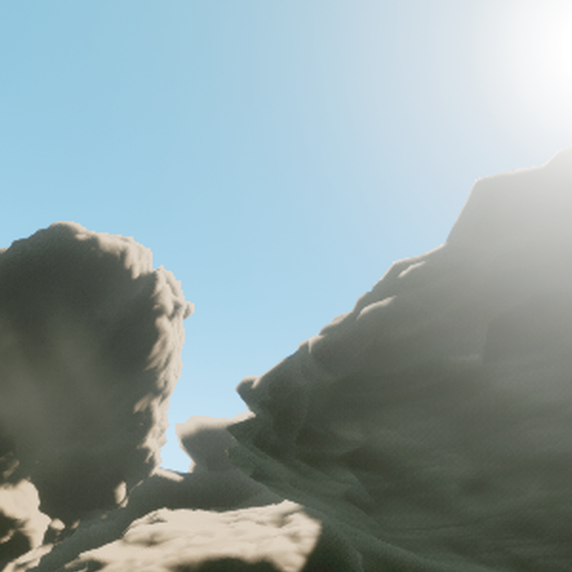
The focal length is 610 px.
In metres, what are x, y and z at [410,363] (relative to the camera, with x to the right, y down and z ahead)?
(2.27, 1.57, 12.08)

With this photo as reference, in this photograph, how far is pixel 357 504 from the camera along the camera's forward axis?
14897mm

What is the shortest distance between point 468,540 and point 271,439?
233 inches

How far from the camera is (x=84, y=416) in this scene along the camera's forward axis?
43109 millimetres

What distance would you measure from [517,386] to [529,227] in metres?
3.49

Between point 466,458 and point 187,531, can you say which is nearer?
point 466,458

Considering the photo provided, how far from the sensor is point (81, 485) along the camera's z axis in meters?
44.7

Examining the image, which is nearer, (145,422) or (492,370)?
(492,370)

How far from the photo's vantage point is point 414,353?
471 inches

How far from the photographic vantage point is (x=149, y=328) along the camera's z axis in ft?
146

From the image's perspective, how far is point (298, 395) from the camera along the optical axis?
1364 cm

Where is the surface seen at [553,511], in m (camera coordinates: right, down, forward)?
(6.36, 5.62, 15.50)

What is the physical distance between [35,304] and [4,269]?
3.45 metres

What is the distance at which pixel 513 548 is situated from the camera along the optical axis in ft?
54.0

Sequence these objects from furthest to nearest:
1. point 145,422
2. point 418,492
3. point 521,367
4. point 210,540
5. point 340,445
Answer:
point 145,422 → point 210,540 → point 418,492 → point 340,445 → point 521,367

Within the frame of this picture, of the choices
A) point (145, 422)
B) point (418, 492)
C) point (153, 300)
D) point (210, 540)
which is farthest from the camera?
point (145, 422)

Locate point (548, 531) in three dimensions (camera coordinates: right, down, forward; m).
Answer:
(6.45, 6.28, 15.94)

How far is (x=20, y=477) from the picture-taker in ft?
114

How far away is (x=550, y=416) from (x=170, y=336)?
35.3m

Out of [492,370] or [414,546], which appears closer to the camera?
[492,370]

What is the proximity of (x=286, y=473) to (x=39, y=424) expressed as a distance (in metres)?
27.4

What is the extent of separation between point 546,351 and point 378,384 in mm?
2948

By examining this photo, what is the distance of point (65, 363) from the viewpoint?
39.9m
